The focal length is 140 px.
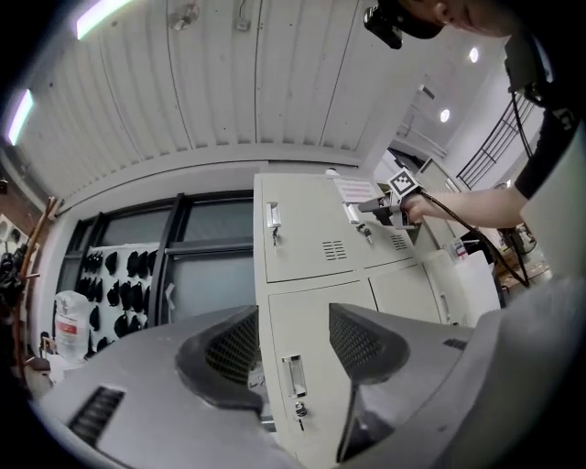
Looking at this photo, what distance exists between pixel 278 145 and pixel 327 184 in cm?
115.6

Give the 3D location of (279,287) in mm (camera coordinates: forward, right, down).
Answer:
(337, -35, 132)

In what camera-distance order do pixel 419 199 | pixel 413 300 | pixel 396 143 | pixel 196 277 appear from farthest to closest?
pixel 396 143, pixel 196 277, pixel 413 300, pixel 419 199

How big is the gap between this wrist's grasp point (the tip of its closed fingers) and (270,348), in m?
0.260

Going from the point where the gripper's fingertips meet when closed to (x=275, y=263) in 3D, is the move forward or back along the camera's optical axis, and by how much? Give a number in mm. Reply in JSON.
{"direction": "forward", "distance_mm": 258}

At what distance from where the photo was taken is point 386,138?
1.154m

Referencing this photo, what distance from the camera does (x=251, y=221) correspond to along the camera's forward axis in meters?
1.451

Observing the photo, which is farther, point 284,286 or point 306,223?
point 306,223

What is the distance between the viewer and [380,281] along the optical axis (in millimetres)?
373

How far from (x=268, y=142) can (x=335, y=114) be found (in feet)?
2.576

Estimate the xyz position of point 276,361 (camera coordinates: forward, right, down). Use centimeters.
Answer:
(24.6, -3.9, 28.3)

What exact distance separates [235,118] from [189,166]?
679mm

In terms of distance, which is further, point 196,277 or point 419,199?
point 196,277

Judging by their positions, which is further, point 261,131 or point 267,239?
point 261,131

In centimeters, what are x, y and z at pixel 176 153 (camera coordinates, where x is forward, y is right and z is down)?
(115.0, -133.0, -93.3)

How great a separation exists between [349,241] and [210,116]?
5.291 ft

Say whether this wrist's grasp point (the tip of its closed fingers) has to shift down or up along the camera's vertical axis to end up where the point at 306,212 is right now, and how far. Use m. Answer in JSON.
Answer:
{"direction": "up", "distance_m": 0.135}

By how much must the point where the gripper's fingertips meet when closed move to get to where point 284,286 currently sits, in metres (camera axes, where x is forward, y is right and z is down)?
(0.230, -0.031, 0.077)

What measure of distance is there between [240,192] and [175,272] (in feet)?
3.481

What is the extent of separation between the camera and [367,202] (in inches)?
15.56

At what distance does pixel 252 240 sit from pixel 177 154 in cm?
135.6

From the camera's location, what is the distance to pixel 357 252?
41.8 cm

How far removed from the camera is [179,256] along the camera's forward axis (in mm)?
1033

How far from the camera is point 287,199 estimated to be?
49.5 cm

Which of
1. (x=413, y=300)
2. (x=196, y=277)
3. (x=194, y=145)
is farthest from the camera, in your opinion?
(x=194, y=145)

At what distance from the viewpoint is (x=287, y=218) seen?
1.480 feet

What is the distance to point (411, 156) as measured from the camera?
3.522m
